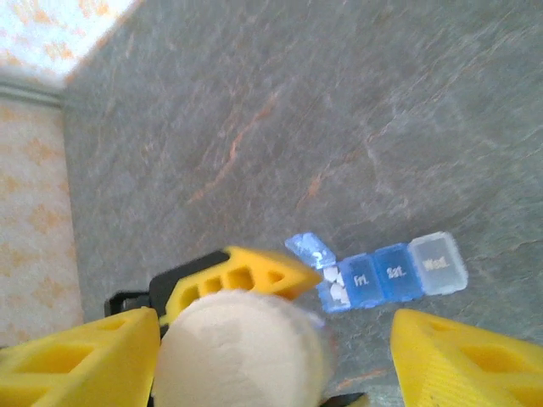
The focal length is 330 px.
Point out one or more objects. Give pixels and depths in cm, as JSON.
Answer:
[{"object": "table", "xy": [356, 110], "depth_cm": 28.5}]

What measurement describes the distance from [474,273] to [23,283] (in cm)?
71.9

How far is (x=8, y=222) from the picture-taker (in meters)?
0.610

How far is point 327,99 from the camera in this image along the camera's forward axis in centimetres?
30.2

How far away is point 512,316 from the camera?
0.219 meters

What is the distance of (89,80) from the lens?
0.595 metres

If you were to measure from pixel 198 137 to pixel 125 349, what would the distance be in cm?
36.2

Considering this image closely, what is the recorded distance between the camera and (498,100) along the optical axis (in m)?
0.223

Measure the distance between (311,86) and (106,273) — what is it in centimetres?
46.7

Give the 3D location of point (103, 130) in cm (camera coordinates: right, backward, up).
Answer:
(-29.1, -56.1, 12.0)

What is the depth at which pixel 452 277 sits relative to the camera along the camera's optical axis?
8.68 inches

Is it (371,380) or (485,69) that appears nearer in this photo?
(485,69)

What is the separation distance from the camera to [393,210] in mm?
267

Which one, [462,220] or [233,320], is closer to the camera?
[233,320]

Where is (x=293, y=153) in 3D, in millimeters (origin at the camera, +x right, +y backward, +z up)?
(18, -326, 47)

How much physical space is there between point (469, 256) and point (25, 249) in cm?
72.3

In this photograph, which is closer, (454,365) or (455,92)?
(454,365)

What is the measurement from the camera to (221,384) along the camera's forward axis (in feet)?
0.259
